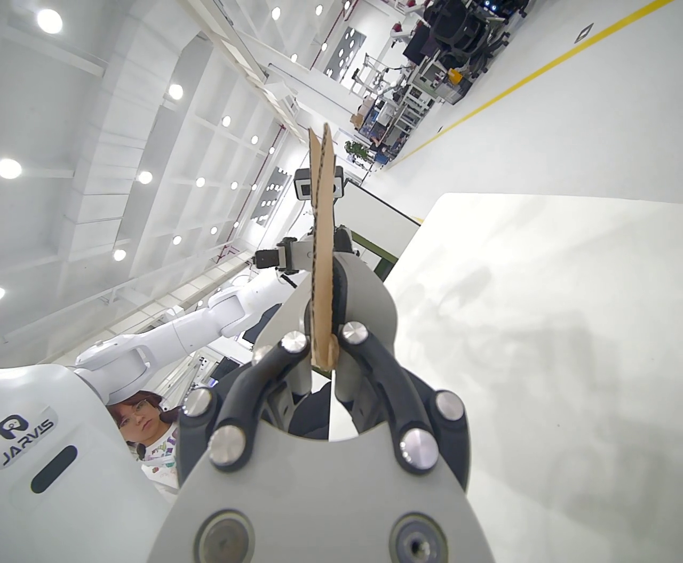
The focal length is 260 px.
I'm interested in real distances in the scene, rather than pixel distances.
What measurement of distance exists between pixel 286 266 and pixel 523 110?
1.69 metres

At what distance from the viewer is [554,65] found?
48.12 inches

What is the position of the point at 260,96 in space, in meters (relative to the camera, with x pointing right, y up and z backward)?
(-1.573, 3.273, -4.857)

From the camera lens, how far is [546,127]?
1095 millimetres

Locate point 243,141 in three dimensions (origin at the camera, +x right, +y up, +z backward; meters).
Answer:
(-2.136, 2.682, -5.493)

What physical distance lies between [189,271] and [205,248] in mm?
668

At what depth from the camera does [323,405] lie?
86.9 cm

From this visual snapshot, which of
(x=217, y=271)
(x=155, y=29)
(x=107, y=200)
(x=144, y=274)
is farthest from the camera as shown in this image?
(x=217, y=271)

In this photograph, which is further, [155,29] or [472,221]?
[155,29]

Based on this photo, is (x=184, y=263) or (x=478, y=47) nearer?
(x=478, y=47)

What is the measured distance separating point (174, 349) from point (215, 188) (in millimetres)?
5798

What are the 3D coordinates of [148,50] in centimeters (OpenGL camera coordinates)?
(-254.7, 281.8, -308.1)

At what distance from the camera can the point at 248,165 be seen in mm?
5939

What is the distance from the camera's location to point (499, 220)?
15.16 inches

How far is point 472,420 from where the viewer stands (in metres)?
0.26

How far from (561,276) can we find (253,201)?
676.8 centimetres

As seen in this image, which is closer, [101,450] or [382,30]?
[101,450]

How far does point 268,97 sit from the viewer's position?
444.9 cm

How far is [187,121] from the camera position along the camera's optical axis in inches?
165.19

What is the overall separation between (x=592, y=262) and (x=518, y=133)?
4.727 ft

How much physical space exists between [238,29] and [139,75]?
1612 millimetres

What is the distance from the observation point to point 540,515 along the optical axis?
157 mm

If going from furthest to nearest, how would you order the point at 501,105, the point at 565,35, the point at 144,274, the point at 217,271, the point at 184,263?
the point at 217,271
the point at 184,263
the point at 144,274
the point at 501,105
the point at 565,35
